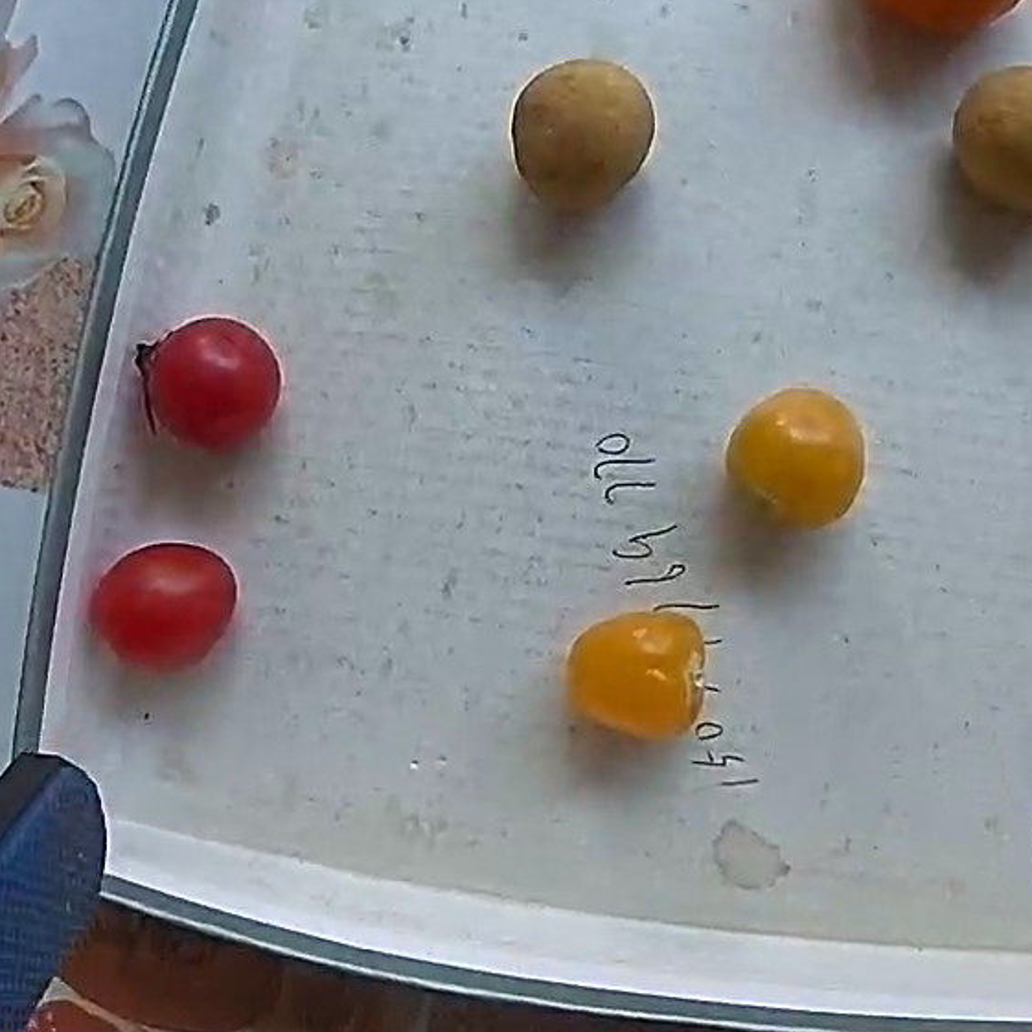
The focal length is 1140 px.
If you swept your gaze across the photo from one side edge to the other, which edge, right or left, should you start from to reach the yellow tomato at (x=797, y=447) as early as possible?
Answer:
Right
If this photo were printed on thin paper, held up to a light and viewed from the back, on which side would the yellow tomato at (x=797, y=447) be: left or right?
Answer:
Left
